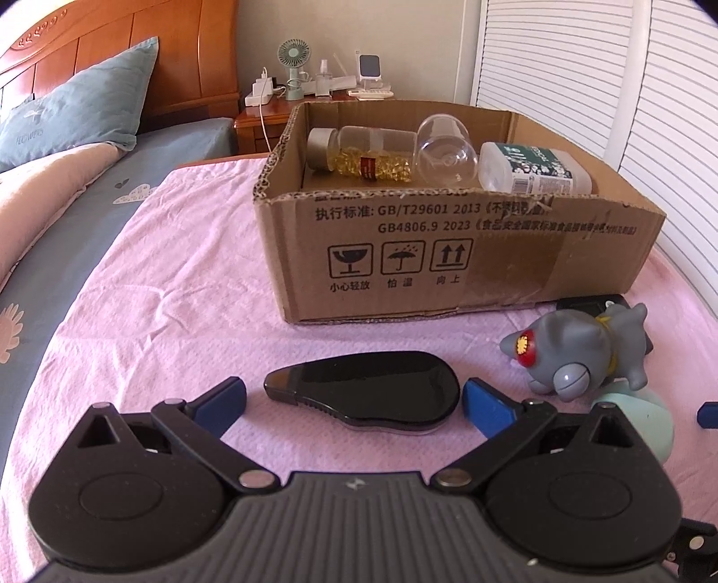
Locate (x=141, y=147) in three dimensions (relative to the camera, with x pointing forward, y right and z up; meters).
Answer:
(0.694, -0.575, 0.413)

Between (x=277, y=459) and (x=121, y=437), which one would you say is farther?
(x=277, y=459)

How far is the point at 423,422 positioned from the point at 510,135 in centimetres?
35.6

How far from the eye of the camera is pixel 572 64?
50.6 centimetres

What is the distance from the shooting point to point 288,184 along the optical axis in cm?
19.8

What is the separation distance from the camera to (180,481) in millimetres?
53

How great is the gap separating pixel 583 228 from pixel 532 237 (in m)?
0.035

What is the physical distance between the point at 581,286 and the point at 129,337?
28.3cm

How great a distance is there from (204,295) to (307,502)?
0.175m

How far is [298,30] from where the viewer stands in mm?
855

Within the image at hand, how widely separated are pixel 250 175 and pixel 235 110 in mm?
738

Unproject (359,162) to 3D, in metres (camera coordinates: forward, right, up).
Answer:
(0.262, 0.003, 0.116)

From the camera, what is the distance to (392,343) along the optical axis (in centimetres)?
16.8

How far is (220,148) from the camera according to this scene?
71.1cm

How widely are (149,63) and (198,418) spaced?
3.639 ft

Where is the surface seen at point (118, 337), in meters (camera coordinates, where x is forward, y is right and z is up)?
(0.167, -0.145, -0.023)

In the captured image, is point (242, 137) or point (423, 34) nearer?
point (242, 137)

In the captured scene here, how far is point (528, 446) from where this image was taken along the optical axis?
0.070m

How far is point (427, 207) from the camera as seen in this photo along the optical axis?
134 mm

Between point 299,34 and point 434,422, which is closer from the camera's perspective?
point 434,422

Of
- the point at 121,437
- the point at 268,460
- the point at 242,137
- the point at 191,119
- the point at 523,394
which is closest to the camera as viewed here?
the point at 121,437

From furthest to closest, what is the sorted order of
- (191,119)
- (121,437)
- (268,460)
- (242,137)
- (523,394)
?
(191,119) → (242,137) → (523,394) → (268,460) → (121,437)

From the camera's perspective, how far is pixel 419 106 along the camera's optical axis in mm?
314
